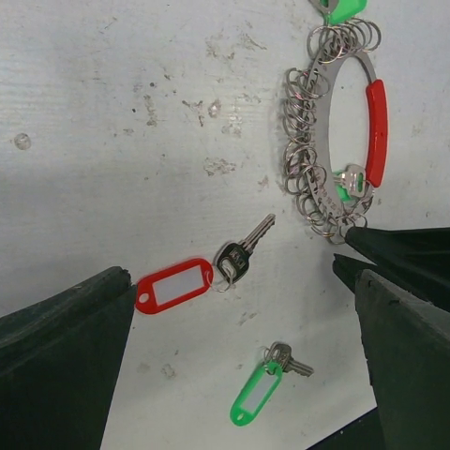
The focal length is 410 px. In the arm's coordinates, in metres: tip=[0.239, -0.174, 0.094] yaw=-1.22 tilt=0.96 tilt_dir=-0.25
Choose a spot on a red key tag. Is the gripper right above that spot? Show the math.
Red key tag: at (171, 286)
Spot straight below the gripper: (145, 243)
Gap right in the picture: about 0.014 m
Gap up in the picture: about -0.026 m
Picture right, in the arm's axes = (cos(yaw), sin(yaw)) = (cos(-1.22), sin(-1.22)) = (0.344, -0.939)
Picture up, in the arm's axes = (-sin(yaw), cos(yaw)) = (0.939, 0.344)
Move = gap right * picture right + gap up * picture up = 0.014 * (0.344, -0.939) + (-0.026) * (0.939, 0.344) = (-0.020, -0.022) m
New position = tip + move = (0.239, -0.174) + (-0.020, -0.022) = (0.219, -0.196) m
Length of the move = sqrt((-0.020)^2 + (-0.022)^2) = 0.030 m
Lined up (within 0.02 m)? 0.030 >= 0.02, so no
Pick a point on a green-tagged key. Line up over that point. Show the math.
Green-tagged key: at (262, 384)
Spot straight below the gripper: (145, 243)
Gap right in the picture: about 0.080 m
Gap up in the picture: about -0.107 m
Picture right, in the arm's axes = (cos(yaw), sin(yaw)) = (cos(-1.22), sin(-1.22)) = (0.344, -0.939)
Picture up, in the arm's axes = (-sin(yaw), cos(yaw)) = (0.939, 0.344)
Move = gap right * picture right + gap up * picture up = 0.080 * (0.344, -0.939) + (-0.107) * (0.939, 0.344) = (-0.073, -0.112) m
New position = tip + move = (0.239, -0.174) + (-0.073, -0.112) = (0.166, -0.286) m
Length of the move = sqrt((-0.073)^2 + (-0.112)^2) = 0.134 m
Lined up already (within 0.02 m)? 0.134 >= 0.02, so no
